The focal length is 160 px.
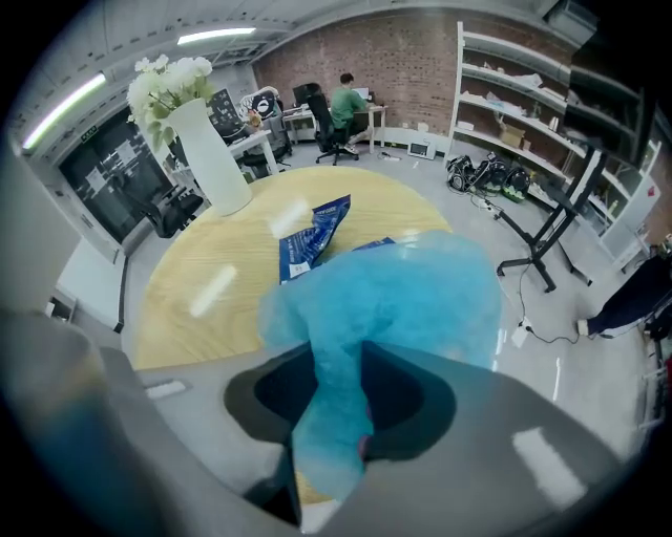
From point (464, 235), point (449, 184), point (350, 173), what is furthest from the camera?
point (449, 184)

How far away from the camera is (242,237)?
24.8cm

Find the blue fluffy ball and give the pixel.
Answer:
[405, 299]

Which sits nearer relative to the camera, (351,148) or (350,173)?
(350,173)

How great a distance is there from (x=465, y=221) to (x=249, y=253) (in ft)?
5.535

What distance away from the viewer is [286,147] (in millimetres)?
1583

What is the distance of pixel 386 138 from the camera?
8.066ft

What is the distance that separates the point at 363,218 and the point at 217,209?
0.322 meters

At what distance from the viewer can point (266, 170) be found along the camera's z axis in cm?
226.7

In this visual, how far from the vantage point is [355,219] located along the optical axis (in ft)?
0.754

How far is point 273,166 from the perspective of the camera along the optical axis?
1244mm

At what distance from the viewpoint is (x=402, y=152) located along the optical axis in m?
2.312

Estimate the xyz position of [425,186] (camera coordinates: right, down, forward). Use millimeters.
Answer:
(995, -918, 1608)

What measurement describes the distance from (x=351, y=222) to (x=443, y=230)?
0.131m

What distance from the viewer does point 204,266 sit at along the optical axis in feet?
0.731

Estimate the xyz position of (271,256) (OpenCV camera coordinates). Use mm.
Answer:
(-96, -12, 211)

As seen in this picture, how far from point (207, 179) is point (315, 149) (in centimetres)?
341.2

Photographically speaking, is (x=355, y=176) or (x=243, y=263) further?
(x=355, y=176)

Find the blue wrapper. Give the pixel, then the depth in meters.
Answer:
(315, 237), 0.186 meters
